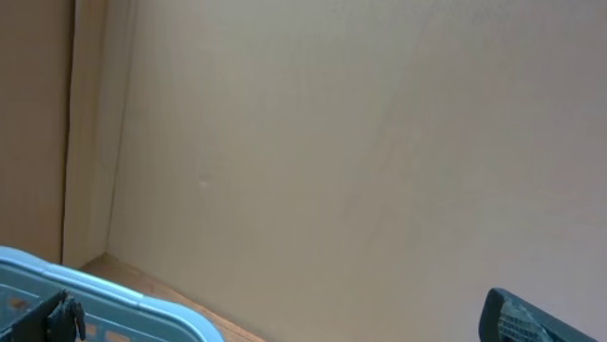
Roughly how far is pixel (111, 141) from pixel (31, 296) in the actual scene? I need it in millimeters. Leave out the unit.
387
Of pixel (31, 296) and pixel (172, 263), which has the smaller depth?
pixel (31, 296)
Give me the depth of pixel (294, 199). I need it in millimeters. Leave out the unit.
652
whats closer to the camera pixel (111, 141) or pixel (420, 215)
pixel (420, 215)
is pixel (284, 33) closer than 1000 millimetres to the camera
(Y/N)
Y
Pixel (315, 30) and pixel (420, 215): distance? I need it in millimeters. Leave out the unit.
300
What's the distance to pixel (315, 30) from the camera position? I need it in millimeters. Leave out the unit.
558
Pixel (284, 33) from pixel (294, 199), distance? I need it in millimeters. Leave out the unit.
254
